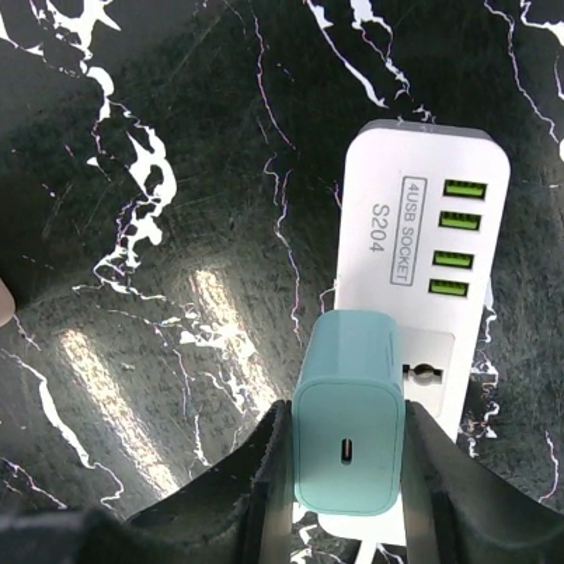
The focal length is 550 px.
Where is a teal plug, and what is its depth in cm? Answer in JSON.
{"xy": [348, 414], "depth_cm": 13.3}
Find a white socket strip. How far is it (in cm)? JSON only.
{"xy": [428, 183], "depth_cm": 16.2}
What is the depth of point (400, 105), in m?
0.183
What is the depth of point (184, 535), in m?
0.072
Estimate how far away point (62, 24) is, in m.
0.181
